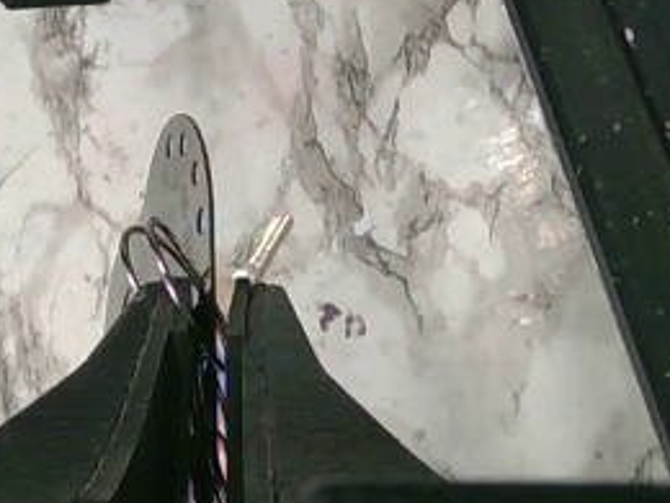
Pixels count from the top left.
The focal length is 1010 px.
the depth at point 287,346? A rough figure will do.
114 mm
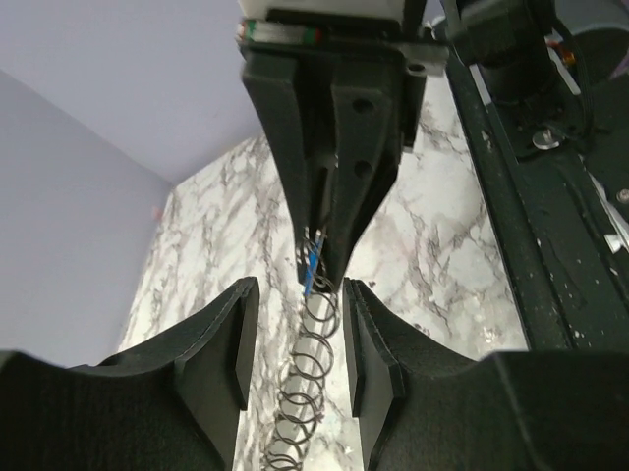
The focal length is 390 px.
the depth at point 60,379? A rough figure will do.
40 mm
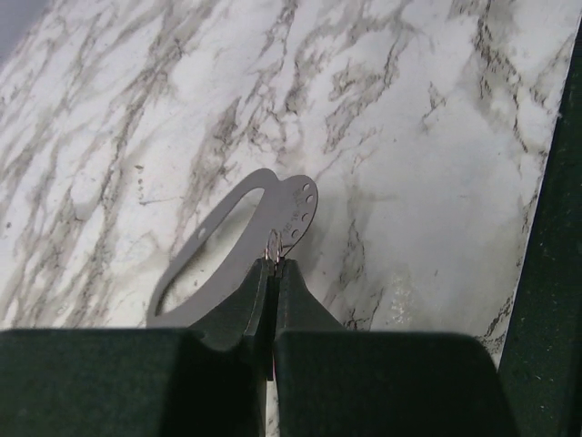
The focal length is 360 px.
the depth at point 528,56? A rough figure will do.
193 mm
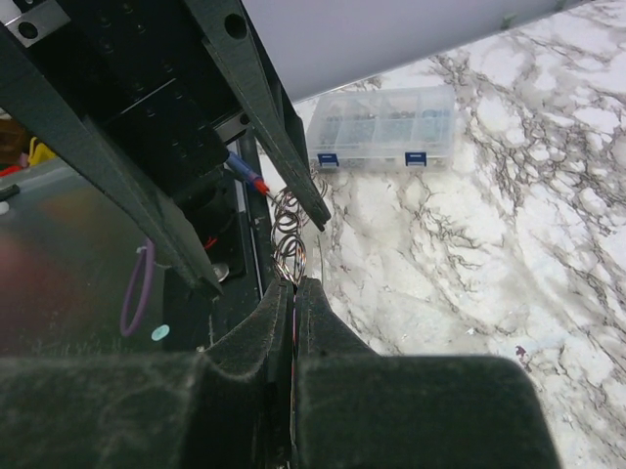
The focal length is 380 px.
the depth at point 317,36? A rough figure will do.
670 mm
